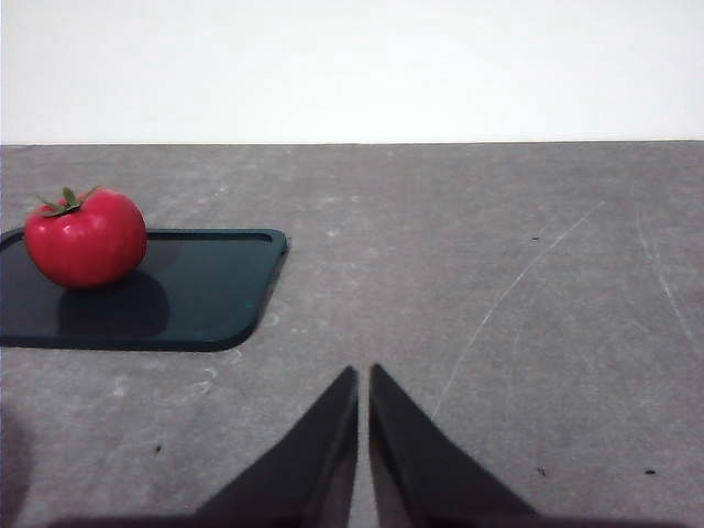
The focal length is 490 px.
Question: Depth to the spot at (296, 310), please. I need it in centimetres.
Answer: 36.4 centimetres

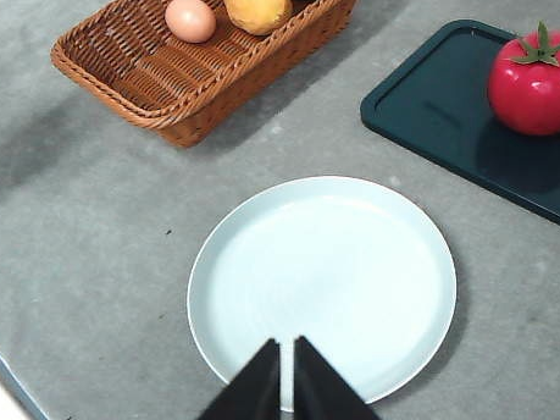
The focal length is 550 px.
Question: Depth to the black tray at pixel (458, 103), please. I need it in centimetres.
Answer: 47.7 centimetres

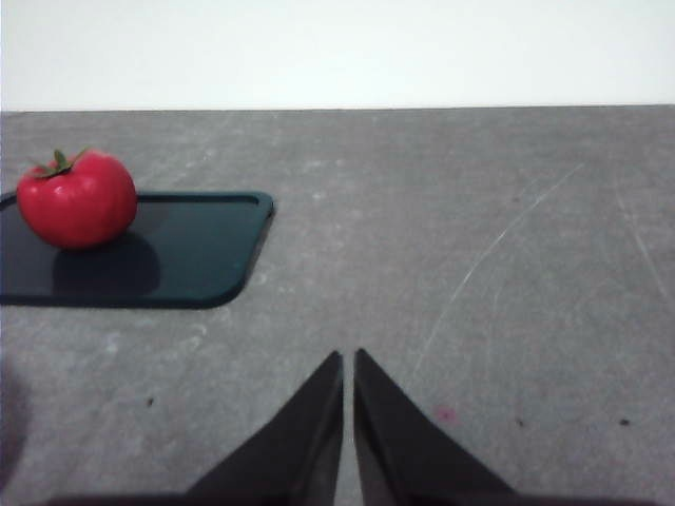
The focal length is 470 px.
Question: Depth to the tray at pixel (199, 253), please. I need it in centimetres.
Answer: 37.3 centimetres

